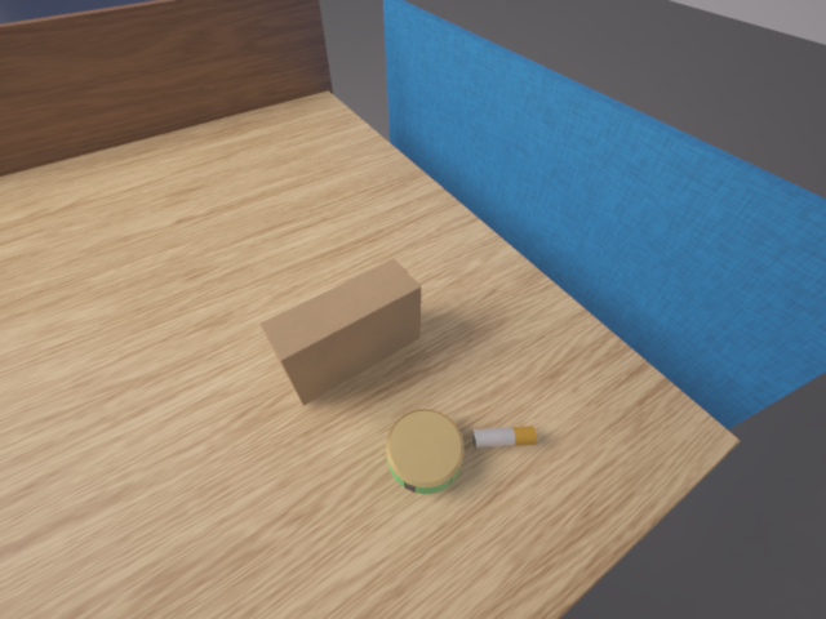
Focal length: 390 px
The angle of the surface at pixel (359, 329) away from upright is 0°.
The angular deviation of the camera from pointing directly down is 38°.
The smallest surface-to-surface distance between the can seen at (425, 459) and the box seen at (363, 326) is 9 cm.
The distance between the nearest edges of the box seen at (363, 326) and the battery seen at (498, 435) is 15 cm.
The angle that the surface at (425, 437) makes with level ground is 0°.
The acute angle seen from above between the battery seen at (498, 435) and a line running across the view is 4°.
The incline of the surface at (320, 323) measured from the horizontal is 0°.
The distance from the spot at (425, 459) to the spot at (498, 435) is 9 cm.
